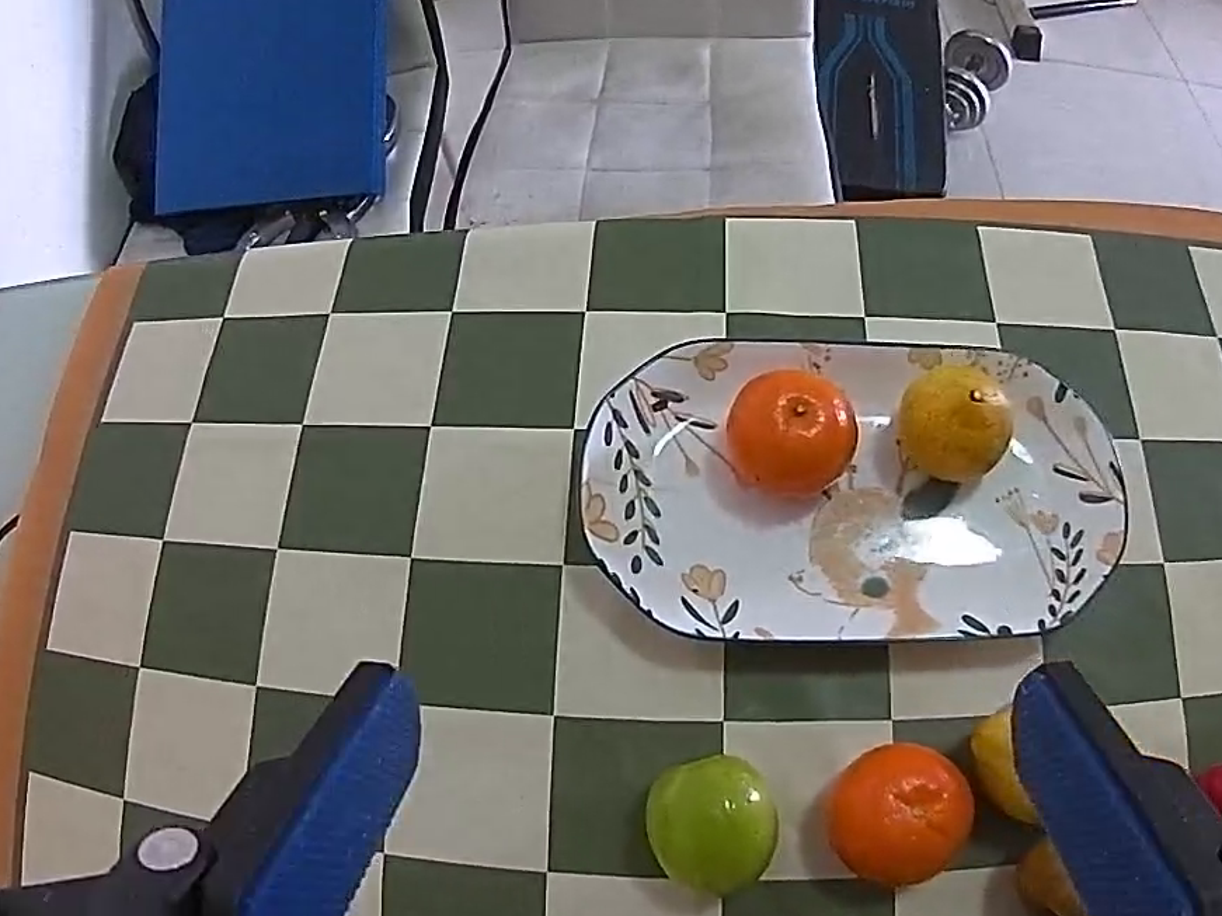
Input: Which way along the image's horizontal axis does the oval floral plate at (650, 563) need to go to meet the blue board at (278, 30)? Choose left or right.
A: right
B: left
Output: B
Input: What depth direction, closer to the camera or farther from it, takes the blue board at (278, 30) to the yellow citrus?
A: farther
B: closer
Output: B
Input: To get to the yellow citrus in this view, which way must the oval floral plate at (650, 563) slide, left or right?
A: left
B: right
Output: B
Input: Would the yellow citrus turn out narrow enough for fingers spreading to 3 cm?
A: Yes
B: No
Output: B
Input: depth check: moving the blue board at (278, 30) to the oval floral plate at (650, 563), does it go closer to the camera or farther from it?
A: closer
B: farther
Output: A
